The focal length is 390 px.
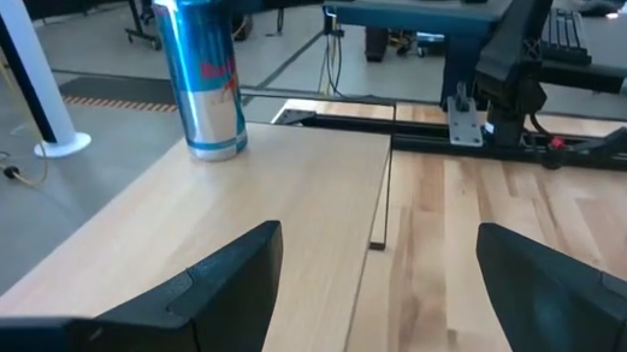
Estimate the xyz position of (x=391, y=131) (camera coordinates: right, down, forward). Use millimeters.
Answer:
(131, -74, 644)

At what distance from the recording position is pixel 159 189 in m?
0.311

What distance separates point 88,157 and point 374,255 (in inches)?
90.98

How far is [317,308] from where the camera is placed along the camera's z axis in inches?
8.33

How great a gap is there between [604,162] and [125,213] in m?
0.622

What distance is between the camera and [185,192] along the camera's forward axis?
1.005 feet

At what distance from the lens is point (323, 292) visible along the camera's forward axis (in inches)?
8.66

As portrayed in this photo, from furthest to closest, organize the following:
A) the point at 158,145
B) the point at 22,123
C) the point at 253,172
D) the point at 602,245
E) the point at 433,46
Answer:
the point at 433,46 > the point at 22,123 > the point at 158,145 > the point at 602,245 > the point at 253,172

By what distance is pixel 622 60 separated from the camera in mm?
750

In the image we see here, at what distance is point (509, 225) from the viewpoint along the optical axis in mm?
461

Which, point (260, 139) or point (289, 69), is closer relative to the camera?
point (260, 139)

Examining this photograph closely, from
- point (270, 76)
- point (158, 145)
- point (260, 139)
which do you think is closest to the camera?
point (260, 139)

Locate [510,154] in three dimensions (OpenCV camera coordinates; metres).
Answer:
(0.304, -0.033, 0.576)

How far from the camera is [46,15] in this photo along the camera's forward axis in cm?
482.5

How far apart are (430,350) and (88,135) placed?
2.633m

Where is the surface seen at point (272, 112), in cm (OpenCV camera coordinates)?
(-27.4, -43.4, 267.9)

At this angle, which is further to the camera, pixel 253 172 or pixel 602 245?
pixel 602 245

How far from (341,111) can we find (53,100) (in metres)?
2.133

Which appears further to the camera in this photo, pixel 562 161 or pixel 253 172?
pixel 562 161

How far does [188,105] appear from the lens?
0.318m

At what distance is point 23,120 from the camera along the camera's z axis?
2.755 m

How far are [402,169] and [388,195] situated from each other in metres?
0.072

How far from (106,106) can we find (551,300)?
126.84 inches
